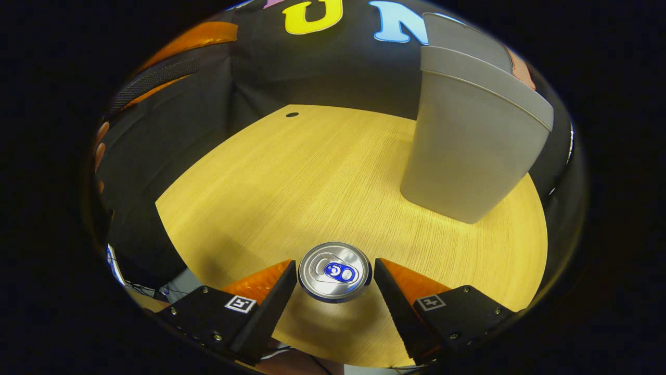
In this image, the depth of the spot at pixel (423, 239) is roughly 0.21 m.
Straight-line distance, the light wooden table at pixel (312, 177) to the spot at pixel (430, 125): 0.22 m.
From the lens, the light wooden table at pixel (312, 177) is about 0.31 m away.
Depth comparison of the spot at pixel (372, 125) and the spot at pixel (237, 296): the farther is the spot at pixel (372, 125).
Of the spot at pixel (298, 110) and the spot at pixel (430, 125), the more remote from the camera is the spot at pixel (298, 110).
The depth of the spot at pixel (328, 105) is 0.61 m.
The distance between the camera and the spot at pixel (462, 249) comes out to 0.19 m.
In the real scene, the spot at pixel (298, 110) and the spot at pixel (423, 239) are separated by 0.65 m, point to point.
